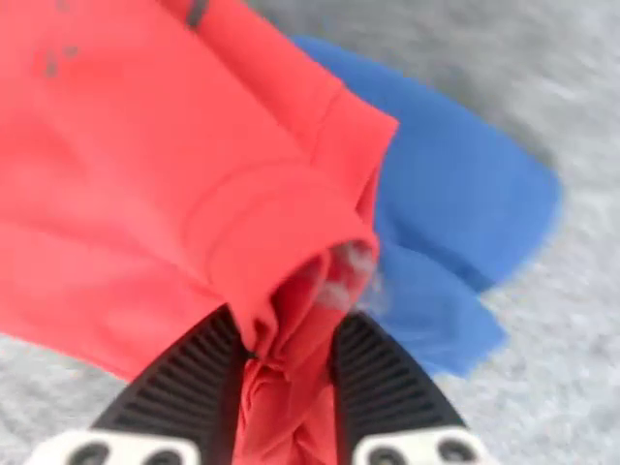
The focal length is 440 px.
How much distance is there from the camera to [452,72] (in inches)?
6.37

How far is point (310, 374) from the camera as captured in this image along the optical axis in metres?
0.118

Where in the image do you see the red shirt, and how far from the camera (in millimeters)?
(146, 174), 112 millimeters

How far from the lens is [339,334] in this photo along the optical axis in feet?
0.365

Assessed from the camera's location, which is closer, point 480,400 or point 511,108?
point 511,108

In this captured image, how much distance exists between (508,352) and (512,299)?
0.092 ft

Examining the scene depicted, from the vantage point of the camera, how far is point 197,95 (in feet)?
0.369

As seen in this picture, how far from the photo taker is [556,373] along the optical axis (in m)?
0.211

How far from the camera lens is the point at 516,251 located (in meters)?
0.157

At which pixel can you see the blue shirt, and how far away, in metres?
(455, 214), 0.152 metres

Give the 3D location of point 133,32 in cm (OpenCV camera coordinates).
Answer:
(-4.9, -5.2, 11.4)

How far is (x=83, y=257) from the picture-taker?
155mm

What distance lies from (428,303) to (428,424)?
75mm

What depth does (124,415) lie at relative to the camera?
0.080m

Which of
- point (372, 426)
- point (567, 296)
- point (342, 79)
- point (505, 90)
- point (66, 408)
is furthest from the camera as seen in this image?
point (66, 408)

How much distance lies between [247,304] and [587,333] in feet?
0.583

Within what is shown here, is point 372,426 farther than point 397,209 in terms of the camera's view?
No

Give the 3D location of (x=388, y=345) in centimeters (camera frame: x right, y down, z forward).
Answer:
(1.7, 2.7, 10.5)

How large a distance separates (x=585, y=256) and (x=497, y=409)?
0.287 ft
